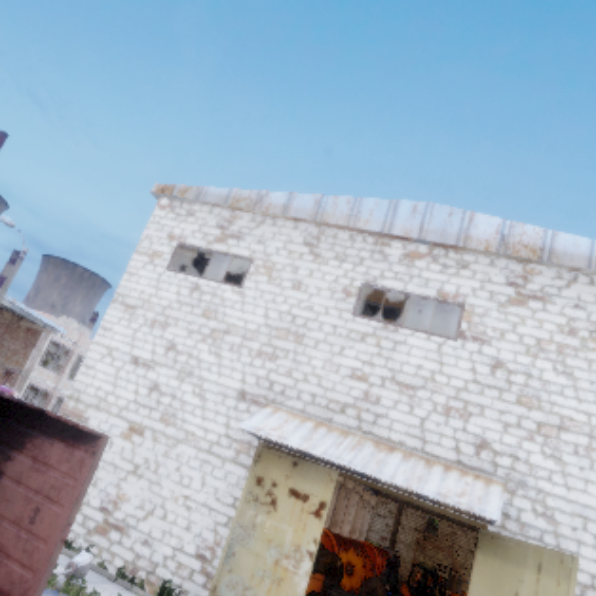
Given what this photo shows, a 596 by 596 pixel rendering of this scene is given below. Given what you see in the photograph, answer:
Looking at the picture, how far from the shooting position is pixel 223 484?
1701 centimetres

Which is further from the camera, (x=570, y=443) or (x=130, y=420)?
(x=130, y=420)

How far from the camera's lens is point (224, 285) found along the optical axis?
19.2m

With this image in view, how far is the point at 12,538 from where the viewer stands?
33.8ft

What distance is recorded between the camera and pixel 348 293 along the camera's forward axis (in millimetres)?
18143

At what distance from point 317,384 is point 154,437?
4959 millimetres

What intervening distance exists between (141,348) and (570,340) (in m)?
12.0

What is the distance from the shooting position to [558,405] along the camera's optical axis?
15846mm

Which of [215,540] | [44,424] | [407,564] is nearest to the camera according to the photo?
[44,424]

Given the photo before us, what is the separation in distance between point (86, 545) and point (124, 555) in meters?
1.20

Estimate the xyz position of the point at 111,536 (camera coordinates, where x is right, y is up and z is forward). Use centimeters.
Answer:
(-515, -630, 1724)

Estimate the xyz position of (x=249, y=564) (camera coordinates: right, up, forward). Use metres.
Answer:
(-1.27, -6.22, 15.73)

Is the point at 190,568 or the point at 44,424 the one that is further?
the point at 190,568

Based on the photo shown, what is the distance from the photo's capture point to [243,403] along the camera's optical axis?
17687 millimetres

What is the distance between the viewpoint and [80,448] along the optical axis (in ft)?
34.5

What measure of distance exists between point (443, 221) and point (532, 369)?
4.55 meters

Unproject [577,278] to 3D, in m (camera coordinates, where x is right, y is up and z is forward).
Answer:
(7.18, 0.67, 16.79)

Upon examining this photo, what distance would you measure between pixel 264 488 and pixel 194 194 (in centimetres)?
964

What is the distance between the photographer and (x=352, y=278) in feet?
60.0

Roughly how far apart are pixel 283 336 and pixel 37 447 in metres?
8.52

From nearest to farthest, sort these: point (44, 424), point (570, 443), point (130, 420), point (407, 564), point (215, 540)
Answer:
point (44, 424), point (570, 443), point (215, 540), point (130, 420), point (407, 564)

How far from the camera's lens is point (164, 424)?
59.2ft

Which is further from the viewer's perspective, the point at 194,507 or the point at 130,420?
the point at 130,420
